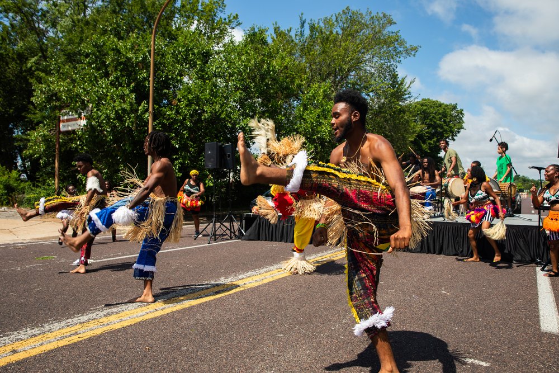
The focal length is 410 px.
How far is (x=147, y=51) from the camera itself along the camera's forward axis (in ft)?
55.0

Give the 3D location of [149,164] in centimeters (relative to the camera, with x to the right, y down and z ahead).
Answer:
(-446, -75, 1394)

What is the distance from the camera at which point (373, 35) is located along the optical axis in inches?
1163

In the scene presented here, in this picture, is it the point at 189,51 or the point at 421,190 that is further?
the point at 189,51

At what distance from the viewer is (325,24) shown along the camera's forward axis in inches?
1139

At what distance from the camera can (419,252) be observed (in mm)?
8648

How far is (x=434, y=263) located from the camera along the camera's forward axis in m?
7.42

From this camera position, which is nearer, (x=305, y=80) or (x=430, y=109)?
(x=305, y=80)

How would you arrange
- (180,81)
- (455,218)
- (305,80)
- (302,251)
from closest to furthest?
(302,251), (455,218), (180,81), (305,80)

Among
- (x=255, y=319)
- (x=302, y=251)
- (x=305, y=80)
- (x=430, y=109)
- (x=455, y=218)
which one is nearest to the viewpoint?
(x=255, y=319)

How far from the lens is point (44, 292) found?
5.04m

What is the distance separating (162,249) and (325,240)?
6.13 meters

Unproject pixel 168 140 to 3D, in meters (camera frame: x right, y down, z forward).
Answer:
(-1.35, -0.56, 4.94)

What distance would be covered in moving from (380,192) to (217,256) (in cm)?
561

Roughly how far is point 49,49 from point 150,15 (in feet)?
20.8

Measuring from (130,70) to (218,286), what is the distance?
45.1 ft

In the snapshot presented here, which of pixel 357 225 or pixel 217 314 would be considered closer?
pixel 357 225

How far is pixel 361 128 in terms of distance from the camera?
2.98 meters

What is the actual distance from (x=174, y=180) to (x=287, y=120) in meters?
16.3

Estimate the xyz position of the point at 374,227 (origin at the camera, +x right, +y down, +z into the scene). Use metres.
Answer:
(0.65, 0.28, 2.77)

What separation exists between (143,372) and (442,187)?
36.6 feet

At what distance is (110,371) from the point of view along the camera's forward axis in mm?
2840

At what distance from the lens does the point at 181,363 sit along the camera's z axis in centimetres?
297
